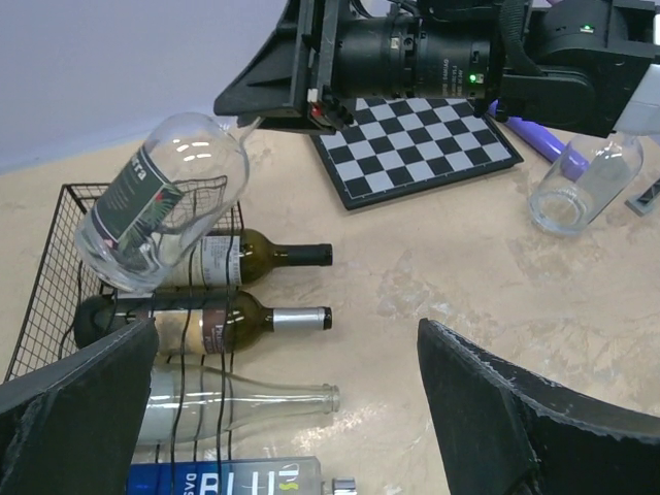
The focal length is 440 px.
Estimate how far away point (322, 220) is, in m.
0.673
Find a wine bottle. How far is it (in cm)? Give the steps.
Pixel: (251, 258)
Edge pixels: (244, 229), (247, 285)
Span in the image = √((247 - 244)² + (285 - 229)²) = 56 px
Actual span ≈ 7.0 cm
Depth = focal length · actual span / span in the image = 440 · 7.0 / 56 = 55.0 cm
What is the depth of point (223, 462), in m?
0.433
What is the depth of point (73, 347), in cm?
55.7
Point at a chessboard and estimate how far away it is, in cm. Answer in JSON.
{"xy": [418, 144], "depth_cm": 73.6}
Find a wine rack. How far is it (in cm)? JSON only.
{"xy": [65, 281], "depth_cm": 60.6}
